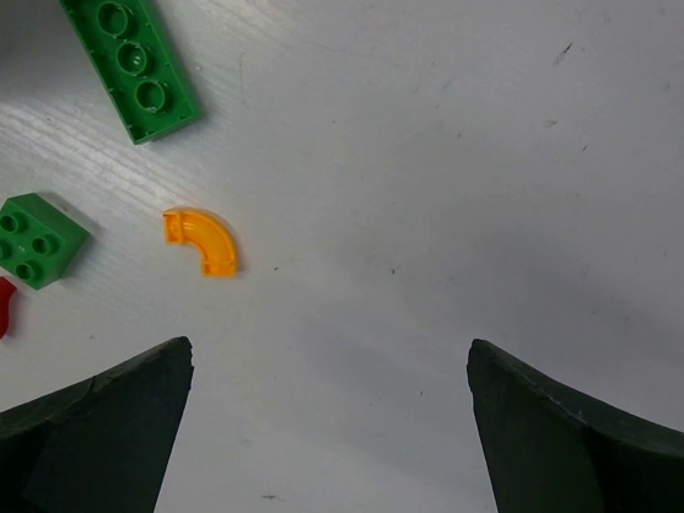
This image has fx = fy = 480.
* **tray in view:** No.
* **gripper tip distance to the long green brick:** 15.4 cm.
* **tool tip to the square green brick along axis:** 7.3 cm.
